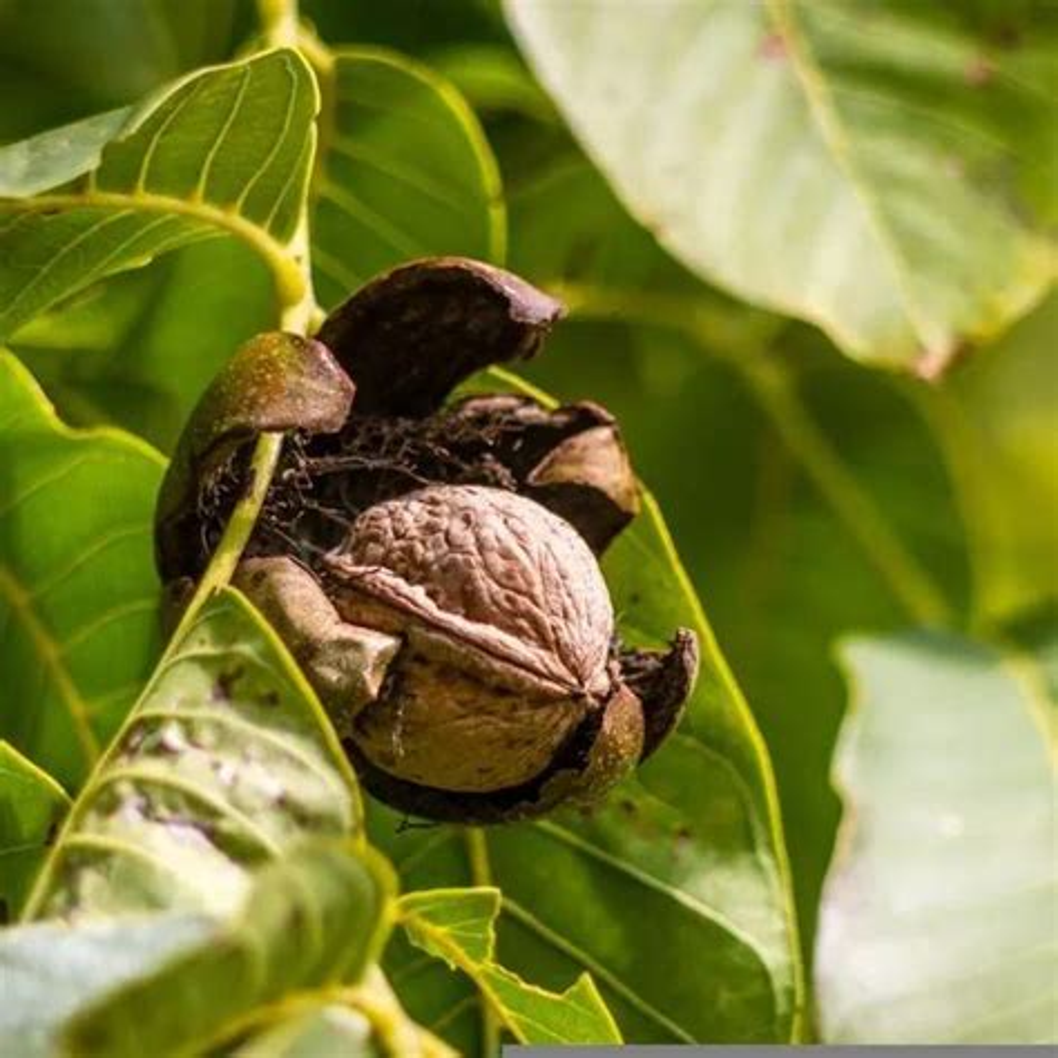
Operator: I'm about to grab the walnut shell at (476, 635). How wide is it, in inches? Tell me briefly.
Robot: In reality, the walnut shell at (476, 635) is 1.2 in wide.
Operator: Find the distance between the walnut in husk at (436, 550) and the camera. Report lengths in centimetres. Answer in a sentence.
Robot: The walnut in husk at (436, 550) appears at a camera distance of 38.4 cm.
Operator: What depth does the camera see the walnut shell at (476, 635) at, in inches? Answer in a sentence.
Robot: The walnut shell at (476, 635) is at a depth of 14.8 in.
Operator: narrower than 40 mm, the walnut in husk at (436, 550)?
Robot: no
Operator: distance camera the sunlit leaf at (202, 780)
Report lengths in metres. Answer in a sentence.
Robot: The distance between the lens and the sunlit leaf at (202, 780) is 0.360 m.
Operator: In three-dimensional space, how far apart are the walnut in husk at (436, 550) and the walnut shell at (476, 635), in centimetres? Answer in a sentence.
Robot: The direct distance between the walnut in husk at (436, 550) and the walnut shell at (476, 635) works out to 1.2 cm.
